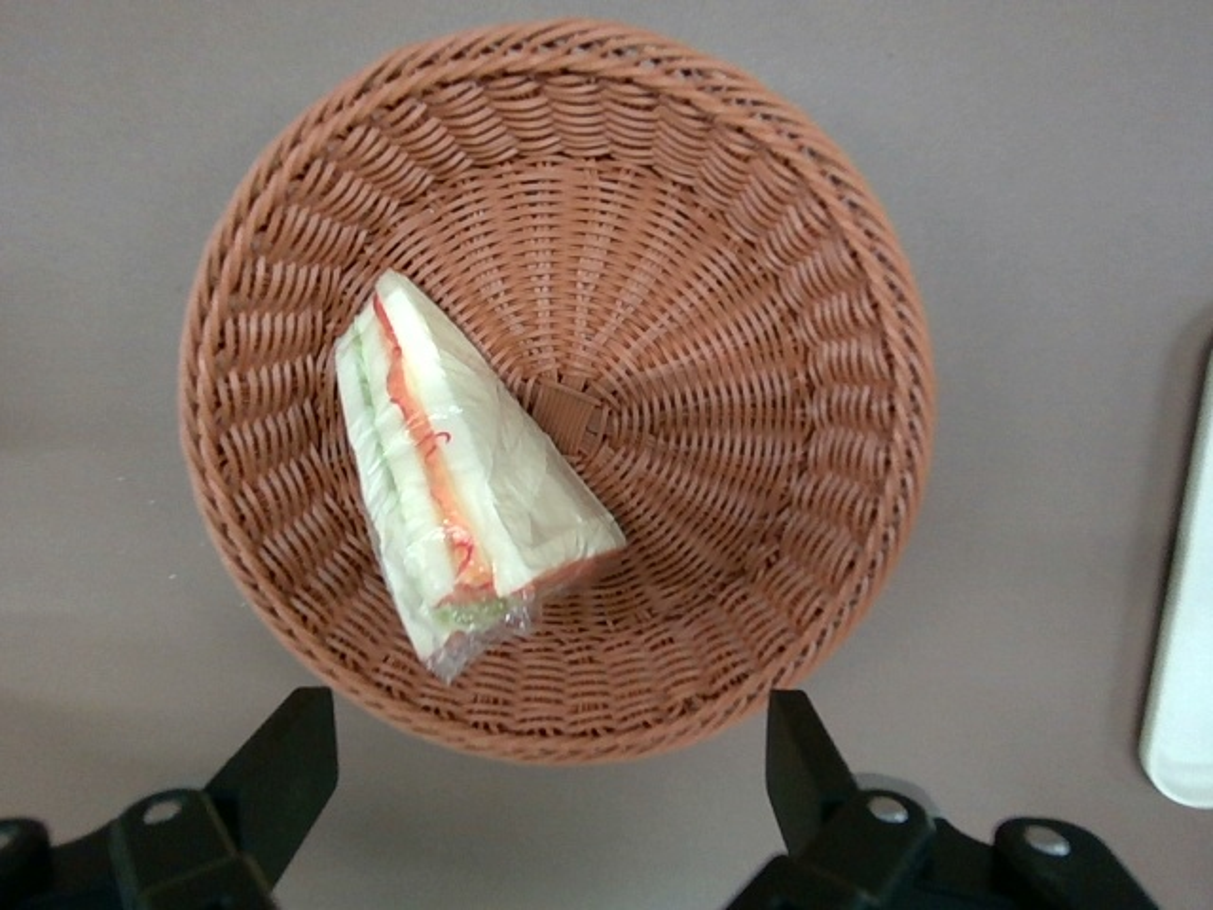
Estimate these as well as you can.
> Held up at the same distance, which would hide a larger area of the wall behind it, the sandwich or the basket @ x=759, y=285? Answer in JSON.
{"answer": "the basket"}
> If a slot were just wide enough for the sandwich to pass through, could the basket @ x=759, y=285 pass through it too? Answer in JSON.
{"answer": "no"}
